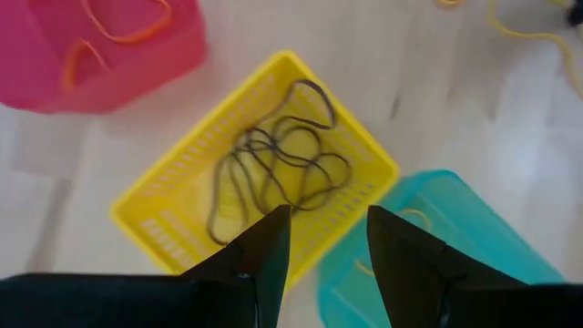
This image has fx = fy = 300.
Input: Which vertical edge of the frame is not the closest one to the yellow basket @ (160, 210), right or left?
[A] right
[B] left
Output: [A] right
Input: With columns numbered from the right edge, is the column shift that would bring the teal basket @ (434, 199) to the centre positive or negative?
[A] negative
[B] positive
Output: [B] positive
